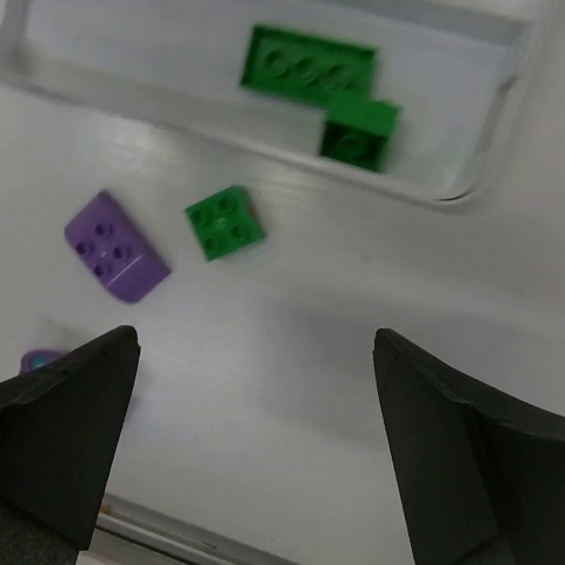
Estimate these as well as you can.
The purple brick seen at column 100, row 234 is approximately 34 mm in width.
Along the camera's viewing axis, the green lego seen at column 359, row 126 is 203 mm out.
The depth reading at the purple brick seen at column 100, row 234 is 255 mm.
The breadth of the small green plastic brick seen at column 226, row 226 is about 33 mm.
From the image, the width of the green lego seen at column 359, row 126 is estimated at 29 mm.
